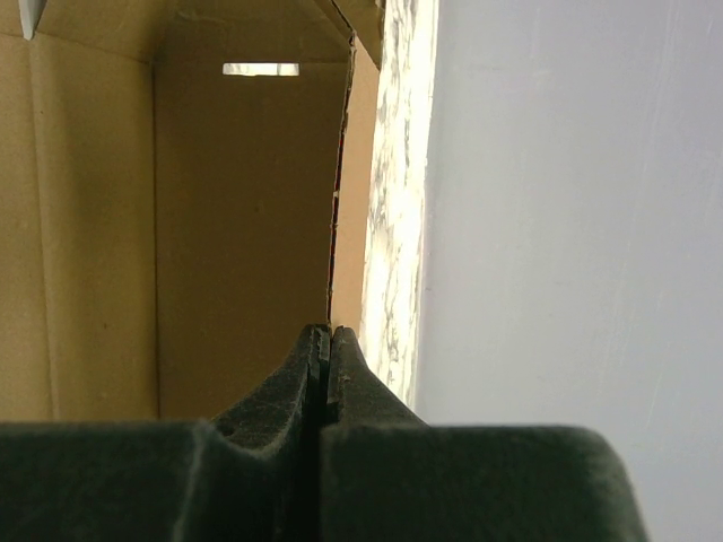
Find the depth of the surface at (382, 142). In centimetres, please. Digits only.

44

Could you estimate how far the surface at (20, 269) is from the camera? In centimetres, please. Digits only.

15

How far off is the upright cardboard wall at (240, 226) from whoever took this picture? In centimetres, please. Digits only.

20

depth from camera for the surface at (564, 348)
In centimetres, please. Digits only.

63

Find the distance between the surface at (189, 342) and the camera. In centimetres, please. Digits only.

21

